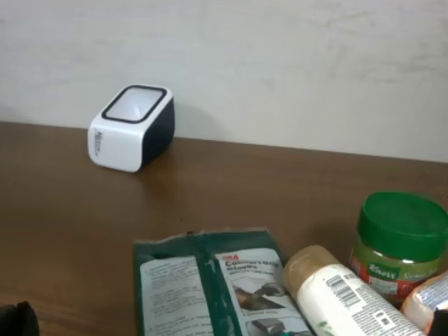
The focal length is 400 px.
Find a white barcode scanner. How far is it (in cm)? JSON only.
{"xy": [132, 127], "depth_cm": 52.4}
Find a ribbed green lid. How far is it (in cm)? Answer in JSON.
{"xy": [404, 223], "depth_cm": 29.1}
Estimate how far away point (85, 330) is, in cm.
30.9
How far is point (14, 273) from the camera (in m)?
0.366
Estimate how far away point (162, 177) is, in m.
0.537
